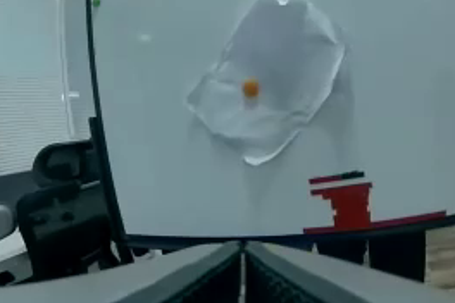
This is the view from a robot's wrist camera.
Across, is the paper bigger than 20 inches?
no
